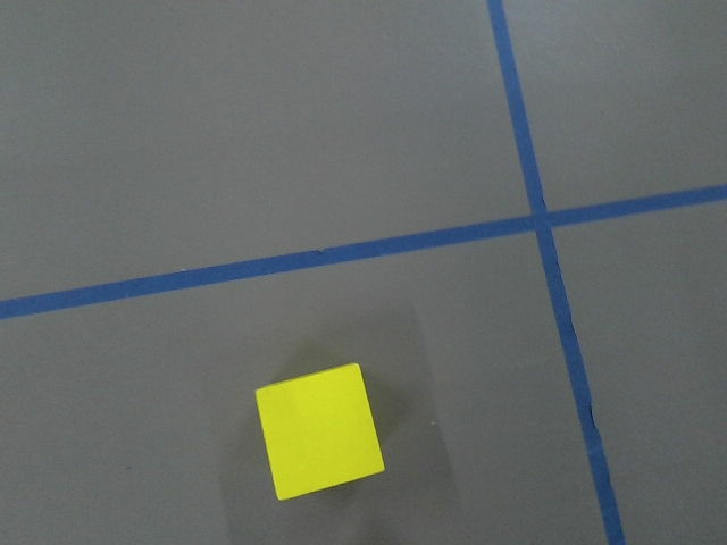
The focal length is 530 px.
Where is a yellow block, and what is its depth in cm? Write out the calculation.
Location: (319, 432)
Edge pixels: (304, 376), (331, 485)
Size in pixels = √((331 - 304)² + (485 - 376)²) = 112 px
Real size ≈ 5.0 cm
Depth = focal length × real size / size in pixels = 530 × 5.0 / 112 = 23.7 cm
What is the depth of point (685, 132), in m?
0.335
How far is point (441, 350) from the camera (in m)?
0.305
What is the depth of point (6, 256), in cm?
29.3
